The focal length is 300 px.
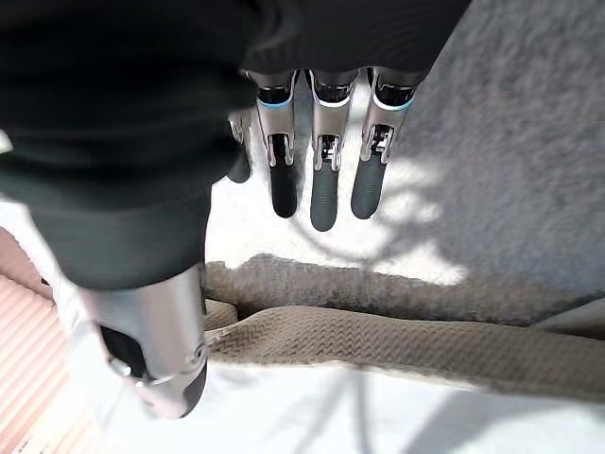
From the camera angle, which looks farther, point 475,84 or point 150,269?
point 475,84

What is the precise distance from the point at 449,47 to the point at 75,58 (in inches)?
4.64

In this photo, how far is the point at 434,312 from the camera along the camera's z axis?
0.554 ft

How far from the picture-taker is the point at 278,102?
113 millimetres

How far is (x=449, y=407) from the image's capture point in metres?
0.130

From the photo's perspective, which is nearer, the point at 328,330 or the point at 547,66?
the point at 547,66

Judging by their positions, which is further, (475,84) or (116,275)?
(475,84)

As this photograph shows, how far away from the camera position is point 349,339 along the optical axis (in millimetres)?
150

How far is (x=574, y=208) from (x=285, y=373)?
0.468 ft

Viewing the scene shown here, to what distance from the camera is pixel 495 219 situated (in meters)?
0.133

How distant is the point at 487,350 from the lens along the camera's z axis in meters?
0.134

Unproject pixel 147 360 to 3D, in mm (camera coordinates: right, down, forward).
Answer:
(-36, 31, 77)

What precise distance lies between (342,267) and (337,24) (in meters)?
0.132

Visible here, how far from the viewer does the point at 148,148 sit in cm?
5.0

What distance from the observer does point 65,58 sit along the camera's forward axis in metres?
0.041

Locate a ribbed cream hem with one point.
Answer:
(397, 344)

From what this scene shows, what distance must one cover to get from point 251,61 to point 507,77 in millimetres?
97

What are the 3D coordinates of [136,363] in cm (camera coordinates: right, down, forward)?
(-3.9, 3.1, 7.6)
